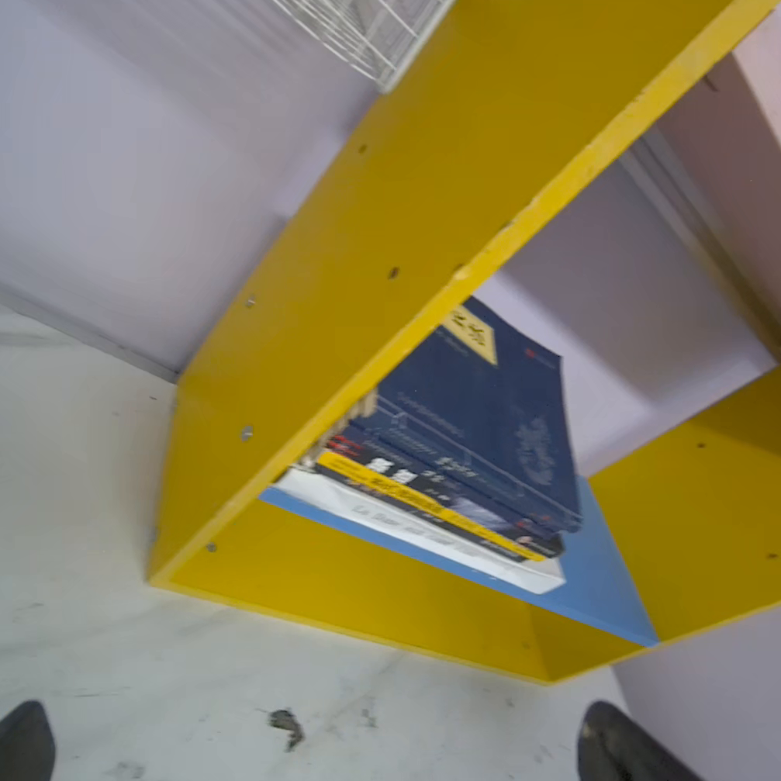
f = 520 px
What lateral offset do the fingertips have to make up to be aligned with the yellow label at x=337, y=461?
From here, 12 mm to the right.

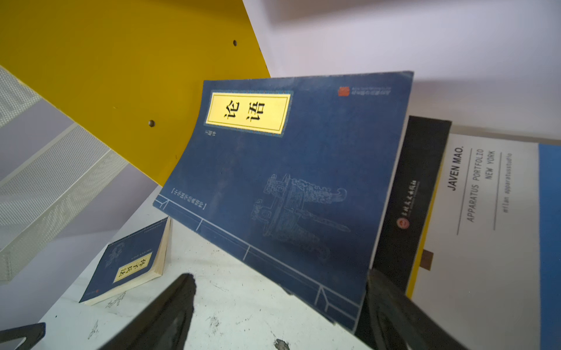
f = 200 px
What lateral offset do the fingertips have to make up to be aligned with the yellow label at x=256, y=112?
From here, 16 mm to the left.

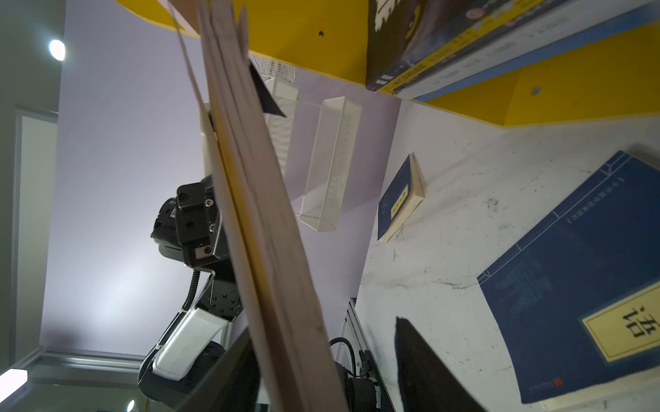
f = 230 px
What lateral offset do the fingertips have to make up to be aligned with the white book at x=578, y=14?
From here, 121 mm to the right.

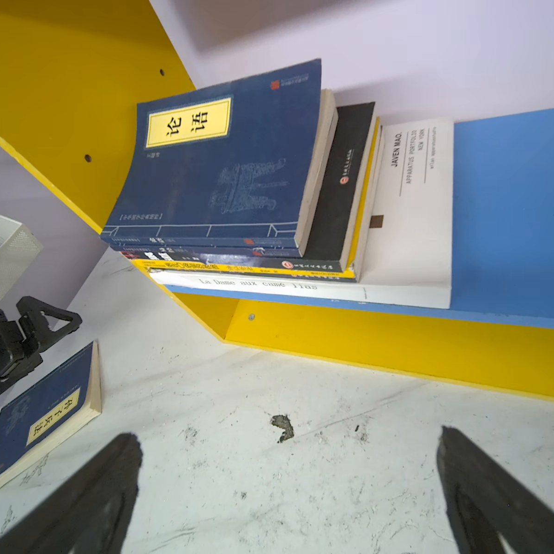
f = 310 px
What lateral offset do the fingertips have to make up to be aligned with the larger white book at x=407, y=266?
From here, 86 mm to the right.

